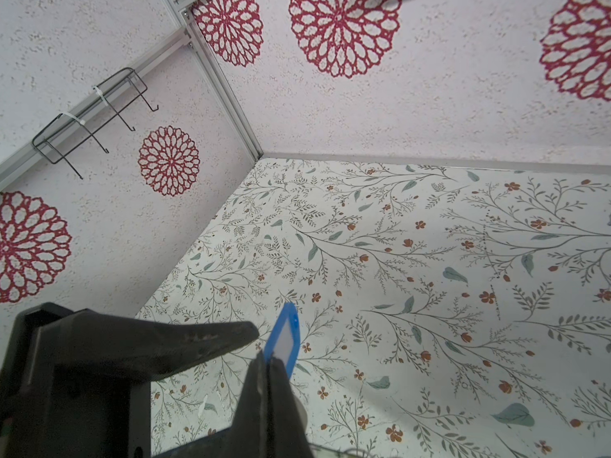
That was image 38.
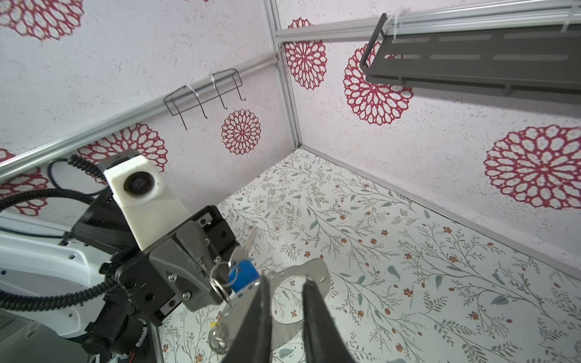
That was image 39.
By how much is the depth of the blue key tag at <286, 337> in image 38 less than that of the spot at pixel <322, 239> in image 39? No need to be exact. 46 centimeters
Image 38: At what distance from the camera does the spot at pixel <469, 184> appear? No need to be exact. 52 centimeters
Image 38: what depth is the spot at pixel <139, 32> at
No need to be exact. 56 centimeters
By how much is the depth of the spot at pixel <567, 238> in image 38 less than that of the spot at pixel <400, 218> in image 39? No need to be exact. 15 centimeters
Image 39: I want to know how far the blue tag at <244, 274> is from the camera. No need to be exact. 15 centimeters
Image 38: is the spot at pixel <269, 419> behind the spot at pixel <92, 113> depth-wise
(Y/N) N
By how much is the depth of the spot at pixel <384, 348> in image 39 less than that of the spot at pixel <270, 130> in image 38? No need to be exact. 43 centimeters
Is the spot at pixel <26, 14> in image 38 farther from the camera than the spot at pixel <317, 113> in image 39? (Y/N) N
